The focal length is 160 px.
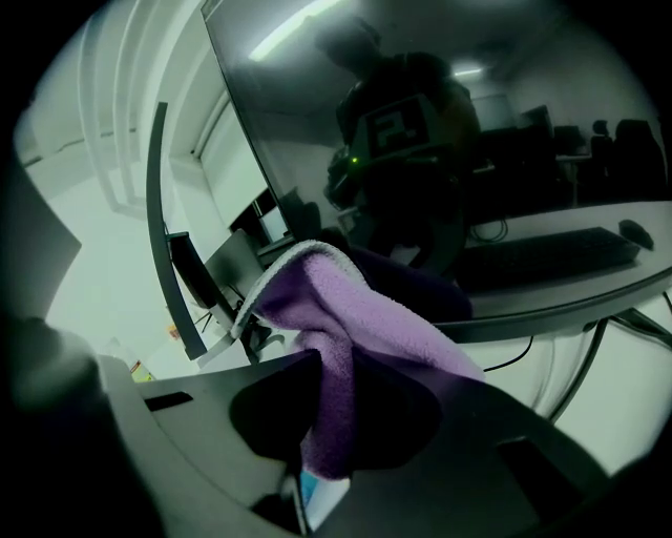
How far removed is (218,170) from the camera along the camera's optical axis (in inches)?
28.63

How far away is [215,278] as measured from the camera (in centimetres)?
55.1

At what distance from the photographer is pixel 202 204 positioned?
2.680 feet

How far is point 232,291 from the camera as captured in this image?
54.4 cm

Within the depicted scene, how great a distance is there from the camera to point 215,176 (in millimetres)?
761

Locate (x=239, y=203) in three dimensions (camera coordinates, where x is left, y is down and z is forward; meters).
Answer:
(0.551, -0.379, 0.761)

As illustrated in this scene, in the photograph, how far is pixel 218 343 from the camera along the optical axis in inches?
16.65

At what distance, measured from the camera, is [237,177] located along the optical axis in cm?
67.8

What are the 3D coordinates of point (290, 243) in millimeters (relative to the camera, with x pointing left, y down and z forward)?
(250, -145, 789)

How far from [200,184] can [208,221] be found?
0.905 ft

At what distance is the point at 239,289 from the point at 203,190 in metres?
0.892

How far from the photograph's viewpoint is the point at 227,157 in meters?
0.649

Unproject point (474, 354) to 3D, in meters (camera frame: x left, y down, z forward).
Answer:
(-0.176, 0.109, 0.157)

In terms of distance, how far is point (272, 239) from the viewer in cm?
113.9
